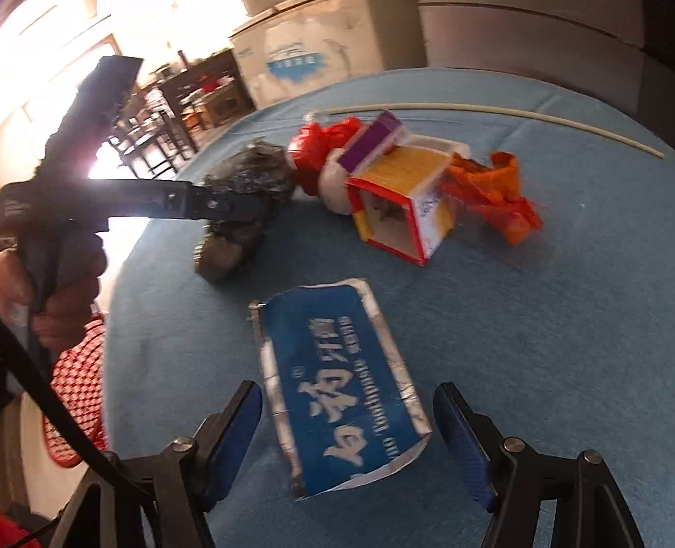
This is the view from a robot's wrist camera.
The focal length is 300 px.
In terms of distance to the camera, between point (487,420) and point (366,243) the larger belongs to point (366,243).
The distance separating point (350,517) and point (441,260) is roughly 15 centimetres.
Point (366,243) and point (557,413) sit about 15 centimetres from each other.
